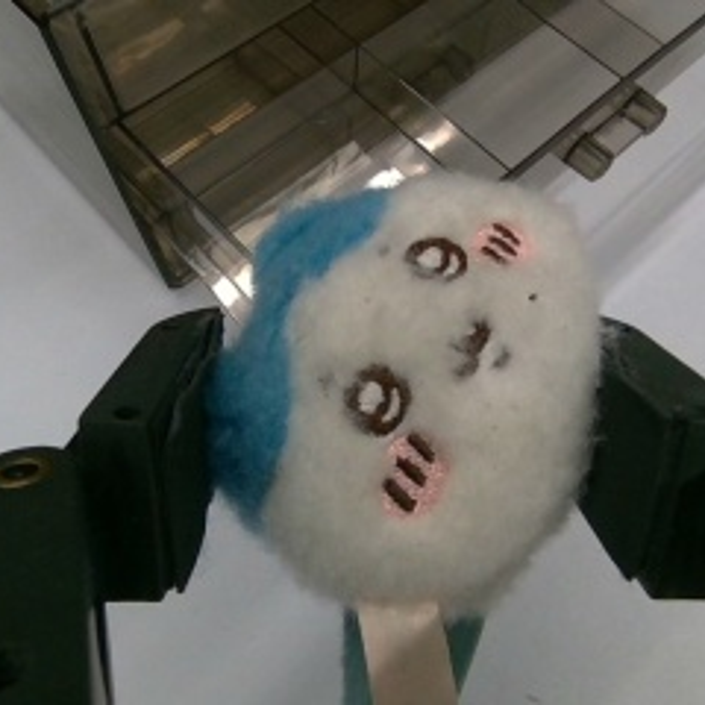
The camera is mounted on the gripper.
Query: To grasp the small plush toy @ <403, 377>, what opening width is needed?
Result: around 0.047 meters
Query: How far off is the small plush toy @ <403, 377> from whoever took this picture?
Result: around 0.069 meters
